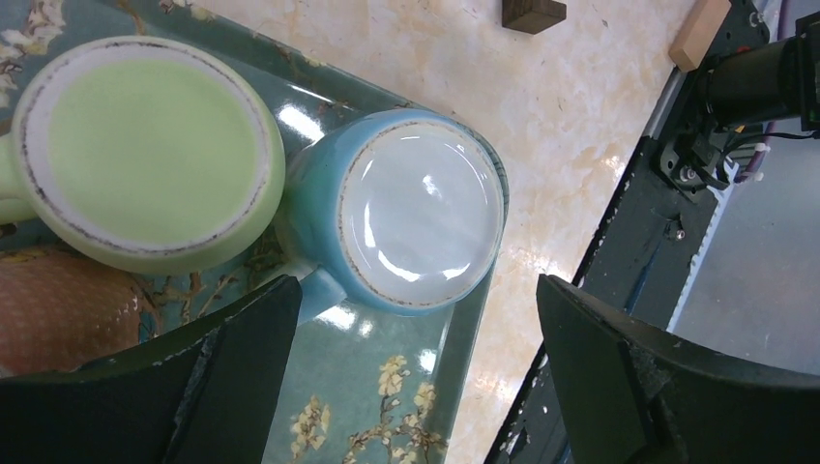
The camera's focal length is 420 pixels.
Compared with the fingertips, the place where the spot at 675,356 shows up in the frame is lower.
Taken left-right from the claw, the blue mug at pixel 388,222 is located 1.0 cm to the left.
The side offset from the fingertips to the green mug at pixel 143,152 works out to 7.1 cm to the left.
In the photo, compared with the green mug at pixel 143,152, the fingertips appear lower.
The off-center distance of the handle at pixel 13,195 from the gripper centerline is 10.1 cm to the left.
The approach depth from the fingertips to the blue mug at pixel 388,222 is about 1.9 cm.
